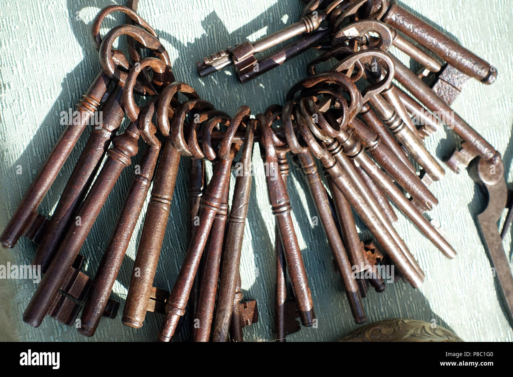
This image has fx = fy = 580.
I want the one farther from the camera, the point at column 166, row 169 or the point at column 476, row 244.
[A] the point at column 166, row 169
[B] the point at column 476, row 244
Answer:
B
How far is the corroded key near column 156, row 211 from me, looking through this camera?
[A] 62 centimetres
[B] 29 centimetres
Answer:
B
Q: distance between the rusty iron key near column 233, row 240 and the corroded key near column 156, row 211?
[A] 6 centimetres
[B] 9 centimetres
[C] 4 centimetres
[D] 3 centimetres
Answer:
C
Range to the rusty iron key near column 233, row 240?
[A] 14 centimetres
[B] 64 centimetres
[C] 6 centimetres
[D] 30 centimetres
Answer:
D
What's the distance to the point at column 397, row 142 from the camera position?
[A] 22 centimetres
[B] 78 centimetres
[C] 51 centimetres
[D] 33 centimetres
Answer:
D
